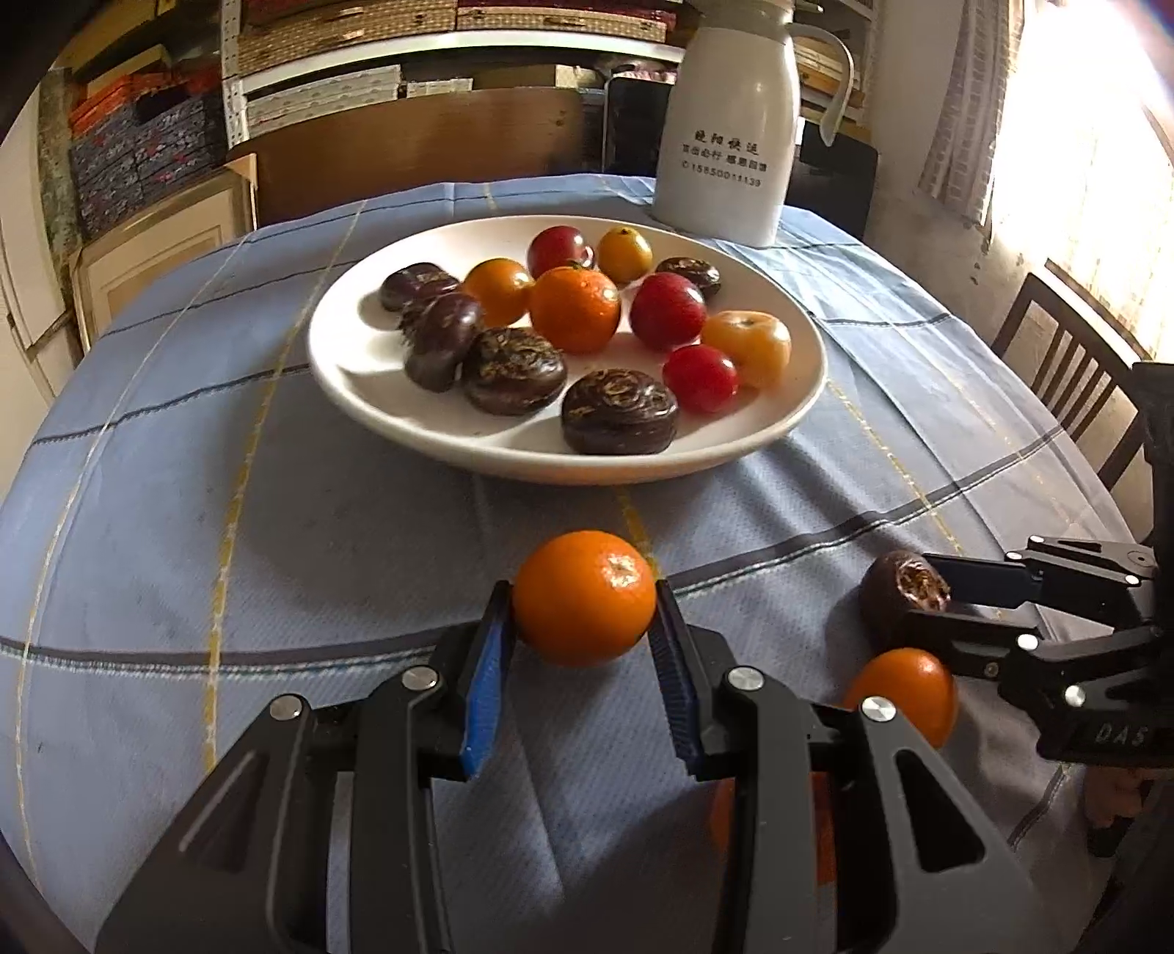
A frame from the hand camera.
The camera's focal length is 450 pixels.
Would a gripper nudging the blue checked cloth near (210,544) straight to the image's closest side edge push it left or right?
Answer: left
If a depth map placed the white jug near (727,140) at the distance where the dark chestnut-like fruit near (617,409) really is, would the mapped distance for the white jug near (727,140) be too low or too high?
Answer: too low
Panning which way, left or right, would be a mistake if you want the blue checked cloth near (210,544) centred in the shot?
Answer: right
